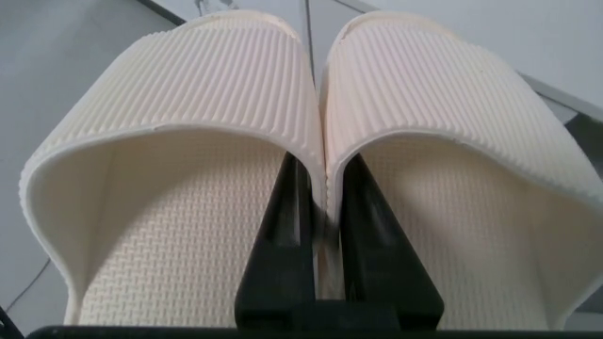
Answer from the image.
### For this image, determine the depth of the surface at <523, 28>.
about 30 cm

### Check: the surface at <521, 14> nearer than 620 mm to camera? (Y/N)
Y

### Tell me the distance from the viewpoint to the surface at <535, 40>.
about 29 cm

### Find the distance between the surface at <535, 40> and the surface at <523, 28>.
about 2 cm

